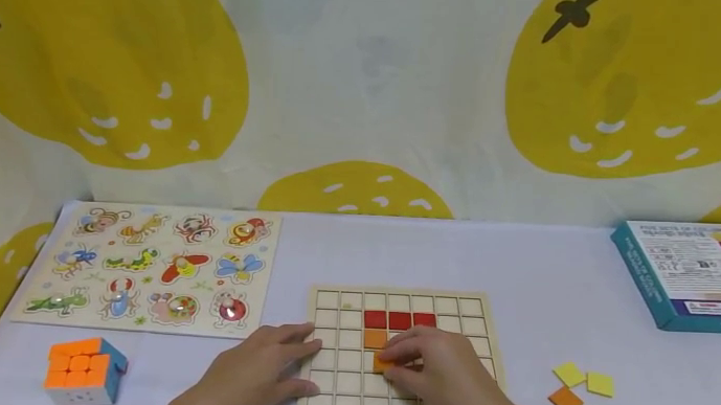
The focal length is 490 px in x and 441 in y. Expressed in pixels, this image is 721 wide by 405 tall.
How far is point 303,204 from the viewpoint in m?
0.700

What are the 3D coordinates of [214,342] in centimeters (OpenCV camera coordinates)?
(-17.1, 18.2, 55.1)

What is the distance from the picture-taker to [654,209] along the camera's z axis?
697 mm

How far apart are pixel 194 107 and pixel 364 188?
24.7 centimetres

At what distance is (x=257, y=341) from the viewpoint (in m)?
0.481

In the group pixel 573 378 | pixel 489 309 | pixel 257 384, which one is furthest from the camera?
pixel 489 309

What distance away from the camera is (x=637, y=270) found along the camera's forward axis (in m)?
0.648

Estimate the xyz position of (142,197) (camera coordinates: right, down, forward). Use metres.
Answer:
(-0.321, -0.008, 0.700)

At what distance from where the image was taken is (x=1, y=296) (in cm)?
57.0

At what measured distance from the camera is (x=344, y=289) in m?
0.612

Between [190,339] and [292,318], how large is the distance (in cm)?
12.2

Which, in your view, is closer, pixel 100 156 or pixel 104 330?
pixel 104 330

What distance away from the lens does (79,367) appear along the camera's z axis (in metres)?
0.453

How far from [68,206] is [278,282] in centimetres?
35.3

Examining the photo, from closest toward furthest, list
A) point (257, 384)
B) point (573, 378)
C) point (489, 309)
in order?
point (257, 384) → point (573, 378) → point (489, 309)

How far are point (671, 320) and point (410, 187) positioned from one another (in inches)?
13.85

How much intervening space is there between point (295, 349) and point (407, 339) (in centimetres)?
11.8

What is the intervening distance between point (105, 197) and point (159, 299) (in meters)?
0.237

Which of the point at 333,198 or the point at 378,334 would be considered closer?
the point at 378,334

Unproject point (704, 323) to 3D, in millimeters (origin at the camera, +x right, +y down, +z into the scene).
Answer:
(392, 154, 584)

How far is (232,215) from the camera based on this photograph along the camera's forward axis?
69.6cm

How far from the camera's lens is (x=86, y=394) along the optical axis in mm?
458

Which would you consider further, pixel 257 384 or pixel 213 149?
pixel 213 149
